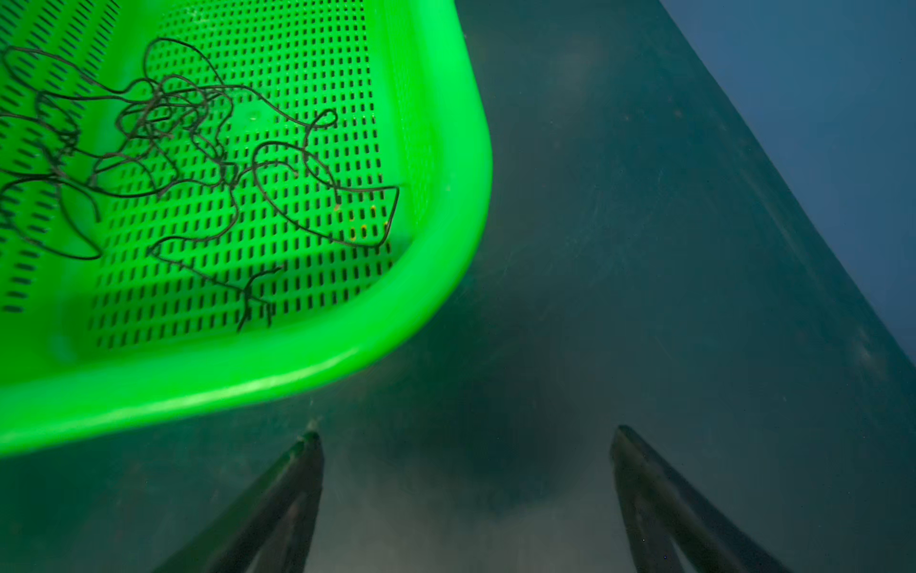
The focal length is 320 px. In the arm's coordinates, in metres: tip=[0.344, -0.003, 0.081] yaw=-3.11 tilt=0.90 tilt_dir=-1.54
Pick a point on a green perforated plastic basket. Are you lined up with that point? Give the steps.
Green perforated plastic basket: at (125, 349)
Where the gripper would land if lowered vertically: (459, 443)
Offset right in the picture ≈ -0.176 m
Offset up in the picture ≈ 0.040 m
Picture right, in the arm's axes = (cos(yaw), sin(yaw)) = (cos(-3.11), sin(-3.11)) = (-1.000, -0.032)
Picture up, in the arm's axes = (-sin(yaw), cos(yaw)) = (0.032, -1.000)
Move = offset right × picture right + offset up × picture up = -0.176 × (-1.000, -0.032) + 0.040 × (0.032, -1.000) = (0.177, -0.034) m
Target = tip + move = (0.344, -0.003) + (0.177, -0.034) = (0.521, -0.037) m
Distance to move = √(0.177² + (-0.034)²) = 0.180 m
Lined up (within 0.02 m)? 0.180 ≥ 0.02, so no
